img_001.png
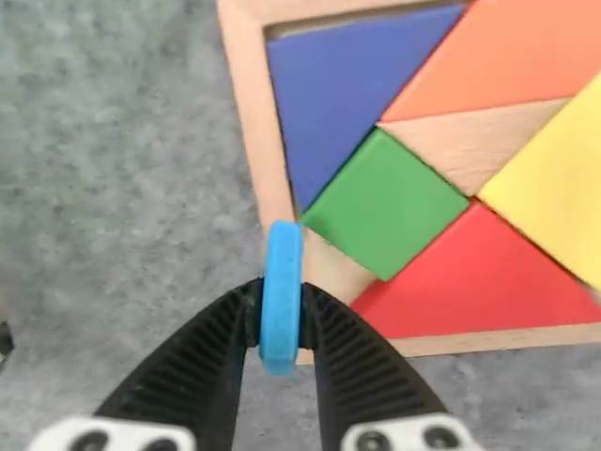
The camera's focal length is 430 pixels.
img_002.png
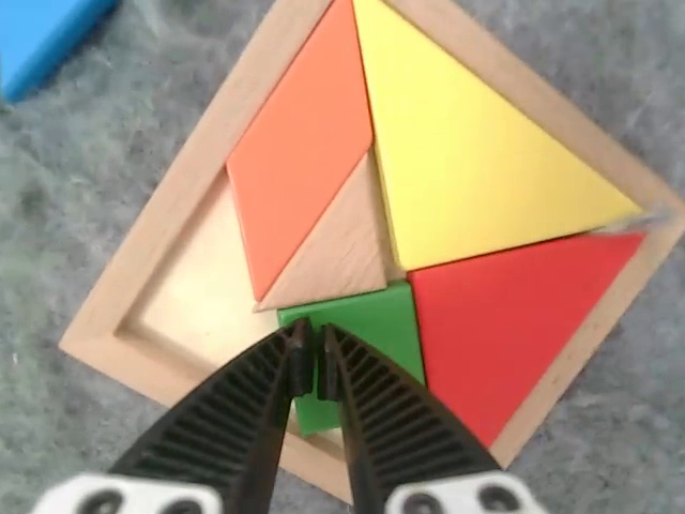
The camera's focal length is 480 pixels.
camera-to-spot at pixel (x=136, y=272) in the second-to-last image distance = 14.9 cm
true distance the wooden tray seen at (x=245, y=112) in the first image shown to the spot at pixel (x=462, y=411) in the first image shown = 14.9 cm
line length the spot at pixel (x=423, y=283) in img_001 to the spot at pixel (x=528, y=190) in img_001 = 4.2 cm
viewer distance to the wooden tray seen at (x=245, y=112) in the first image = 11.6 cm
